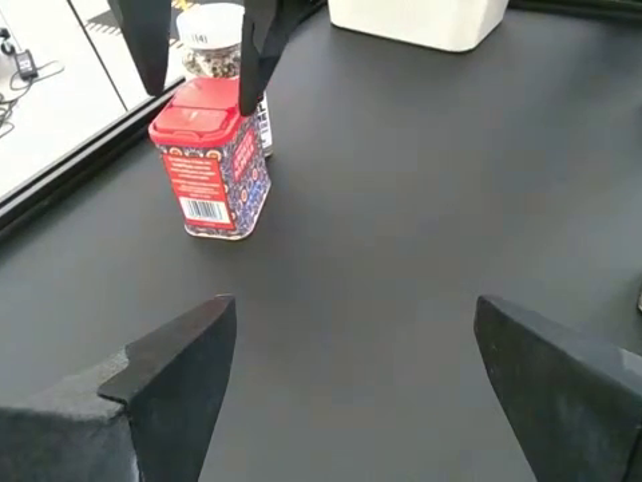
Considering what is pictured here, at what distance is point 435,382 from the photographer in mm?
214

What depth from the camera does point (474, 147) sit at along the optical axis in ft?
1.127

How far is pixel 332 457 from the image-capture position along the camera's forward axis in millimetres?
191

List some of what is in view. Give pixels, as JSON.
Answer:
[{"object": "clear white-lidded jar", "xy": [211, 39]}]

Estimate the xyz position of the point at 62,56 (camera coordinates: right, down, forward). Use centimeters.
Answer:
(-155.4, -110.4, 256.3)

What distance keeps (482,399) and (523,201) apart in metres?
0.151

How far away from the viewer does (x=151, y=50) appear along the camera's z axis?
23.8 centimetres

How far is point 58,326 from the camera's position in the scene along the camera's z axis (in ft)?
0.803

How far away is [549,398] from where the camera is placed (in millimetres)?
78

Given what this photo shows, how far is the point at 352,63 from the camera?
0.451m

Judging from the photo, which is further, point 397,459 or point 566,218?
point 566,218

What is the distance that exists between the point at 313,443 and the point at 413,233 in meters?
0.145

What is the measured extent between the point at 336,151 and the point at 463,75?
0.561ft

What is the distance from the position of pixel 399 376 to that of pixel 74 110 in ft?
7.876

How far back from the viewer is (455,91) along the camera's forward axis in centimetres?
40.3

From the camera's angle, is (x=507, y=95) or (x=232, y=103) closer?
(x=232, y=103)

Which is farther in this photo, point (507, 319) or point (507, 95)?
point (507, 95)

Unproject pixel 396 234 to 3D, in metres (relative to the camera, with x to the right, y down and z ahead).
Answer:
(0.049, -0.004, 0.283)
